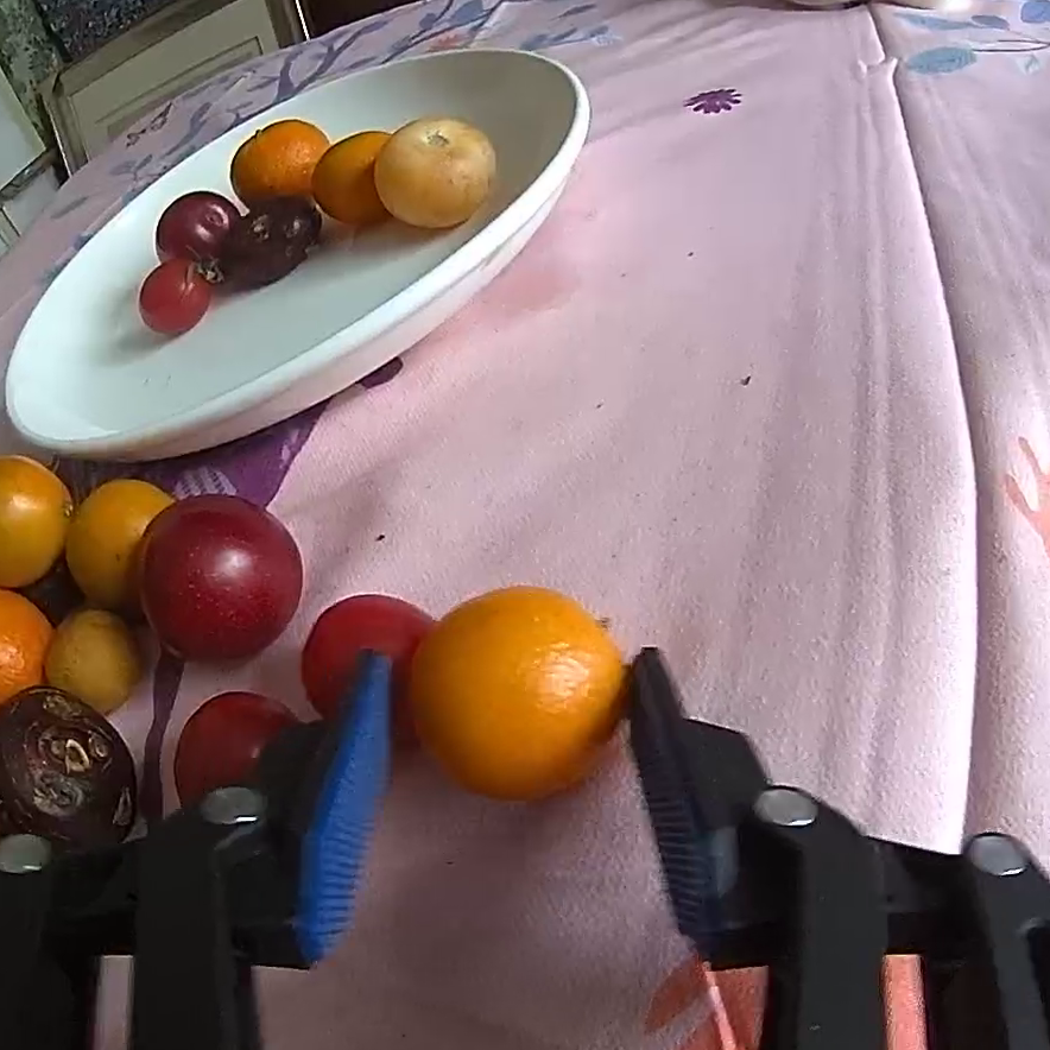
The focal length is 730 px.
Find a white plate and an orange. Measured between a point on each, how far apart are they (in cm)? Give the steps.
White plate: pixel (94, 385), depth ≈ 26.0 cm
Orange: pixel (517, 680), depth ≈ 10.8 cm
Difference across the image ≈ 18.3 cm
Depth difference = 26.0 - 10.8 = 15.2 cm
Total distance = √(difference across the image² + depth difference²) = √(18.3² + 15.2²) = 23.8 cm
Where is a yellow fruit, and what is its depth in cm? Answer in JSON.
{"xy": [107, 529], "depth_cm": 16.9}
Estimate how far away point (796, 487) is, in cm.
15.0
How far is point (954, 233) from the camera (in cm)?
18.1
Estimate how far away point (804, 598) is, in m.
0.133
